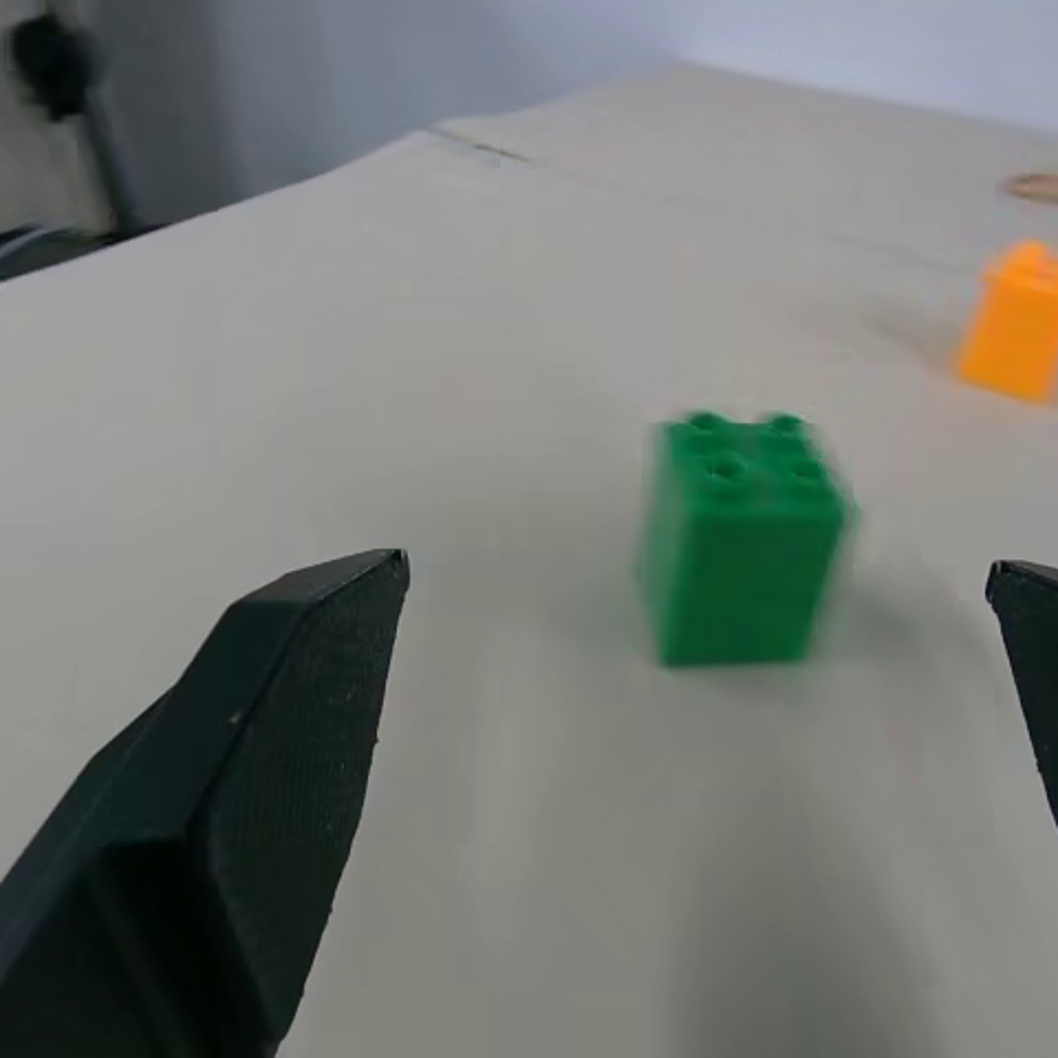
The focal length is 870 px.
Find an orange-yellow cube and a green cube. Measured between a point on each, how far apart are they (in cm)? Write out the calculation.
Orange-yellow cube: pixel (1028, 318), depth ≈ 25.8 cm
Green cube: pixel (741, 538), depth ≈ 14.8 cm
Gap in the image plane ≈ 11.8 cm
Depth gap = 25.8 - 14.8 = 11.0 cm
Total distance = √(gap in the image plane² + depth gap²) = √(11.8² + 11.0²) = 16.1 cm
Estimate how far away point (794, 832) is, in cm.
13.0
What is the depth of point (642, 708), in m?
0.147
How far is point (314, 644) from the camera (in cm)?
7.4
